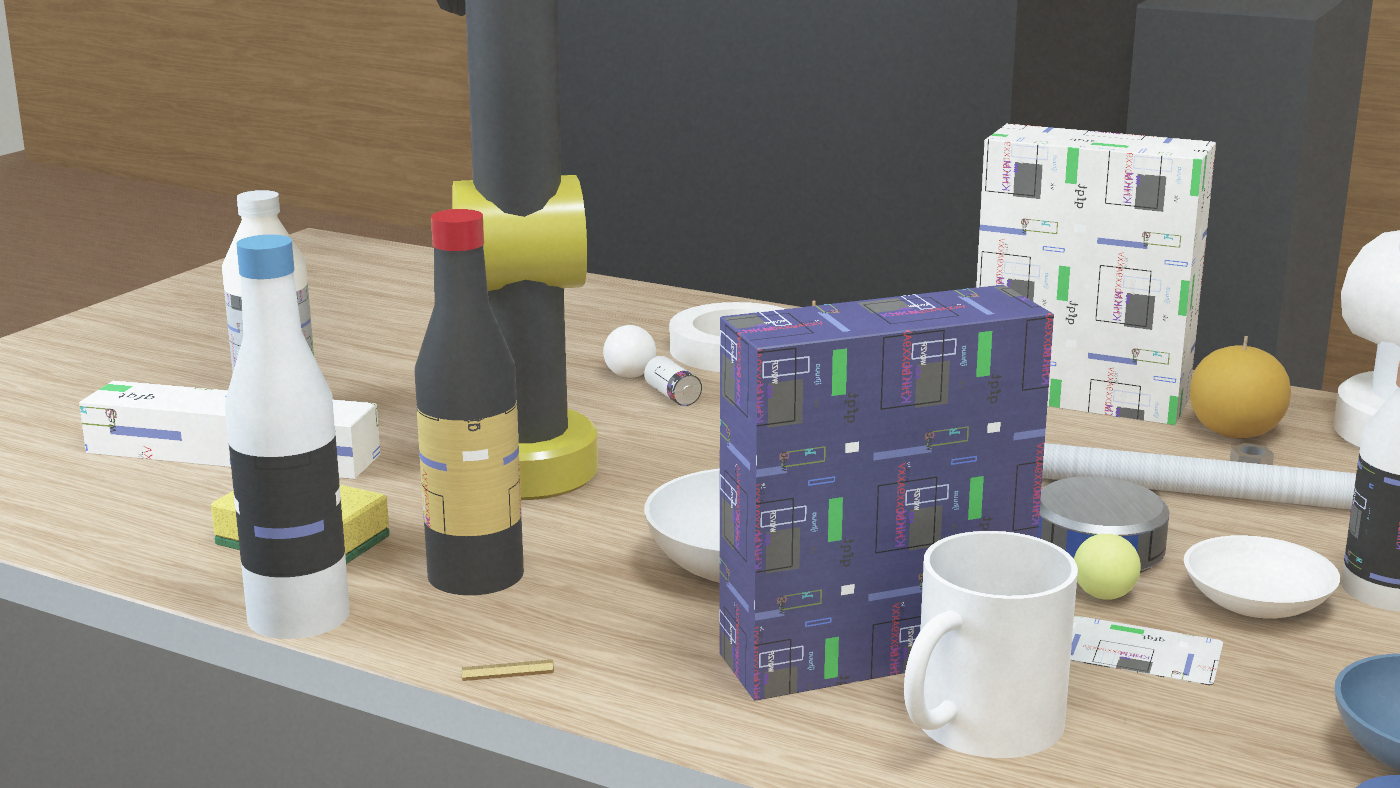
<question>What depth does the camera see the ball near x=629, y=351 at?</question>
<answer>4.6 ft or so.</answer>
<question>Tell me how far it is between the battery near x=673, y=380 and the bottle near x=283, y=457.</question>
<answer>They're about 1.4 ft apart.</answer>
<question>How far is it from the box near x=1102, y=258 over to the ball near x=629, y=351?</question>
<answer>Somewhere around 1.2 ft.</answer>
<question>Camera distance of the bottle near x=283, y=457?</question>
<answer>It's about 3.2 ft away.</answer>
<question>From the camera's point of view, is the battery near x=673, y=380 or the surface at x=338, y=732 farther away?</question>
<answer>The battery near x=673, y=380 lies farther out.</answer>
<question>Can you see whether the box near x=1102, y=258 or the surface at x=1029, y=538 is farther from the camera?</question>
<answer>Looks like the box near x=1102, y=258.</answer>
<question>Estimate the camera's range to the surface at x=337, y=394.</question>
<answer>4.6 ft from the camera.</answer>
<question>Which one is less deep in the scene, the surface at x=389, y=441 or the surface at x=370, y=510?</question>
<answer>It looks like the surface at x=370, y=510 is nearer.</answer>
